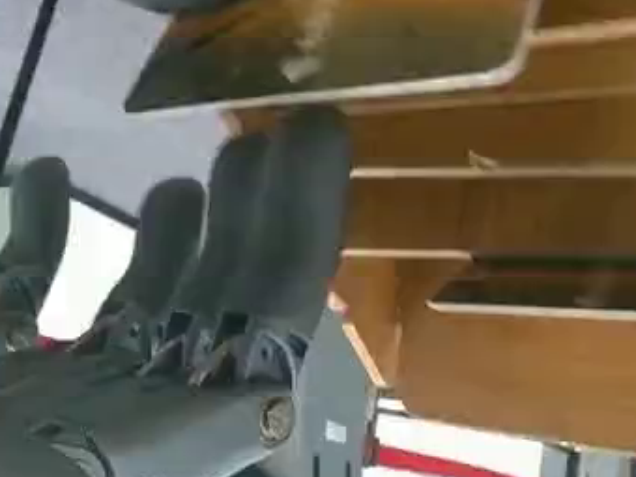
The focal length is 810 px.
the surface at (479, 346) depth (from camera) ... 21 cm
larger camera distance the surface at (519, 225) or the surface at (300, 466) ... the surface at (300, 466)
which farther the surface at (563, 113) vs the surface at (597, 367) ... the surface at (597, 367)
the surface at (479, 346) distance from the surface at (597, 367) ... 3 cm
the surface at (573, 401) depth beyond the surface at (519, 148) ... 5 cm
